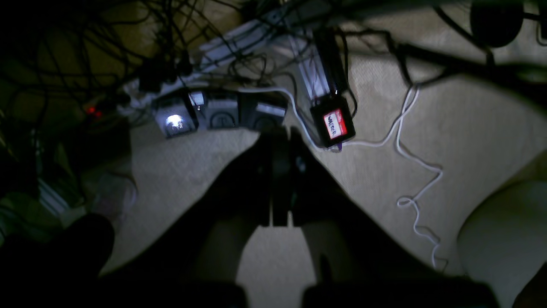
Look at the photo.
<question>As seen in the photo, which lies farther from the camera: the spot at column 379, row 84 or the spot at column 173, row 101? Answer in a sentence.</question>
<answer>The spot at column 379, row 84 is deeper.</answer>
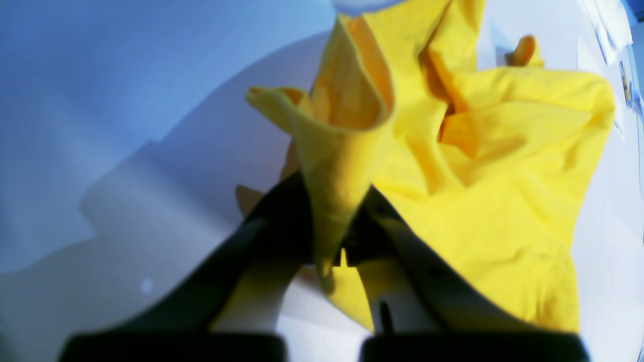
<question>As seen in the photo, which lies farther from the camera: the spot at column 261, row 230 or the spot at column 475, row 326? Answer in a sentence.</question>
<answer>The spot at column 261, row 230 is deeper.</answer>
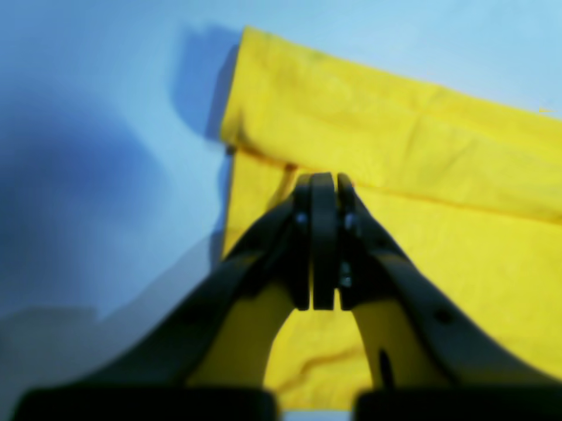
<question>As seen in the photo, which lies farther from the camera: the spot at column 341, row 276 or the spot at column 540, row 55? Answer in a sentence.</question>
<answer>The spot at column 540, row 55 is deeper.</answer>
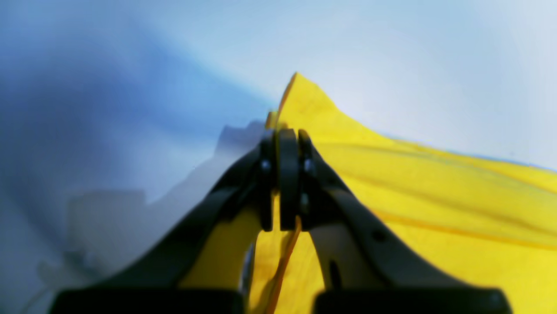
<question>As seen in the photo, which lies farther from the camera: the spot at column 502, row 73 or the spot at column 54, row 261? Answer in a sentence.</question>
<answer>The spot at column 502, row 73 is deeper.</answer>
